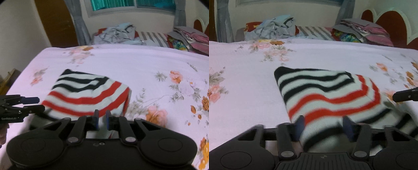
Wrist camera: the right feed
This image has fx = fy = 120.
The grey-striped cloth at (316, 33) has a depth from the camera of 1564 mm.
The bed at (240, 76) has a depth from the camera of 294 mm.
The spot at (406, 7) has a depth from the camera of 1088 mm.
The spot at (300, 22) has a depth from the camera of 1735 mm.
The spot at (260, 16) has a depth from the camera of 1468 mm.
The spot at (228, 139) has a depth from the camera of 168 mm.
